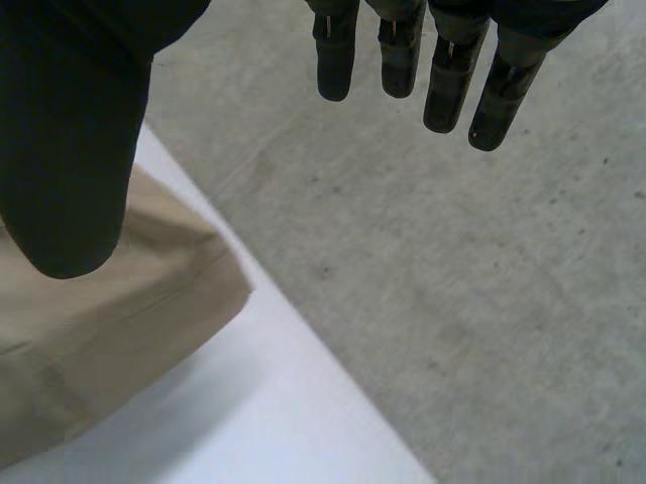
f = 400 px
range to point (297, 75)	59.1 centimetres
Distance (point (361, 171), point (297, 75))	17.6 centimetres
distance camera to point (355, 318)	58.3 centimetres
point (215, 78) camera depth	62.6 centimetres
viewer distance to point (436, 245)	54.9 centimetres
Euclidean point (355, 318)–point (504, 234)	23.4 centimetres
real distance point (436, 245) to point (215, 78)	42.6 centimetres
